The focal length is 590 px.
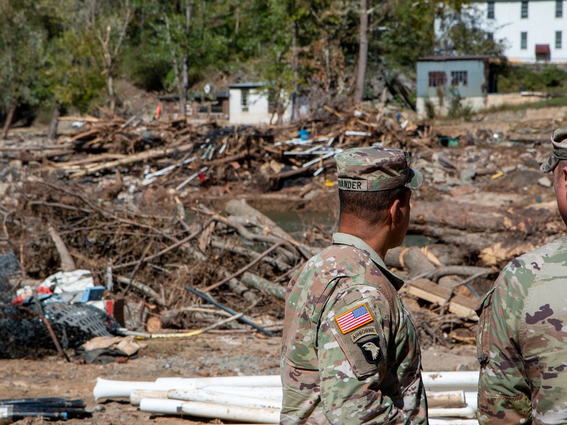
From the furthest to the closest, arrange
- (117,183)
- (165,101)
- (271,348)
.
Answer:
(165,101), (117,183), (271,348)

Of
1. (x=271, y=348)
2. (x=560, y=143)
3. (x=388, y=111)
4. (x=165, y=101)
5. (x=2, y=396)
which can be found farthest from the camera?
(x=165, y=101)

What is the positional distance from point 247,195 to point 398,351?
16.1 m

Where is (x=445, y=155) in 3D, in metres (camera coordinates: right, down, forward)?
(5.73, -2.01, 21.12)

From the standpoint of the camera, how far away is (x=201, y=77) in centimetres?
4425

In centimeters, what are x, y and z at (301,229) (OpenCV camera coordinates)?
(37, 34, 1180)

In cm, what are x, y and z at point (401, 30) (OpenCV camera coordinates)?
(789, -1215, 3991)

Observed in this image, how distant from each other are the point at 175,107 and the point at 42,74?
10.9m

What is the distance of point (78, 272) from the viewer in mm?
7391

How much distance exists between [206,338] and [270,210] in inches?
407

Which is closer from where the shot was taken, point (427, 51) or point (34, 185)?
point (34, 185)

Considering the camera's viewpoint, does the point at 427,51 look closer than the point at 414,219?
No

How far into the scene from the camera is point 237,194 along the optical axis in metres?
18.1

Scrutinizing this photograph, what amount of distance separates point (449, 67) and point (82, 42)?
21.2 m

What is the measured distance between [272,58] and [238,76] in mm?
10414

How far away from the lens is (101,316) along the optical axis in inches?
257

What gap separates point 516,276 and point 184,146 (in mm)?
18838

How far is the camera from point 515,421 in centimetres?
187

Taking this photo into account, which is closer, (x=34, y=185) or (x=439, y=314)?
(x=439, y=314)

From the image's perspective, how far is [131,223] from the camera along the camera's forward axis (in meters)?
8.26

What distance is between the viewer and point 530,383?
1.84 m

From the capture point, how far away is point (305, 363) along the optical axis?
196 centimetres

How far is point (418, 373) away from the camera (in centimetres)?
199
